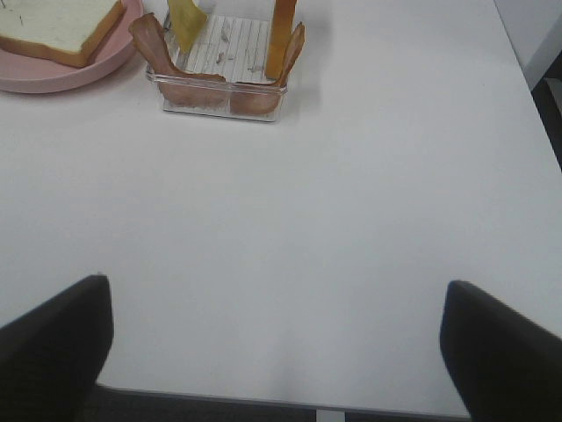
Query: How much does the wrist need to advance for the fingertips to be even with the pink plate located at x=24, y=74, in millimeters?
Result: 366 mm.
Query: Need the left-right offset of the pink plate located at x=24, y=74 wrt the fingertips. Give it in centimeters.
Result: Left by 25.2 cm.
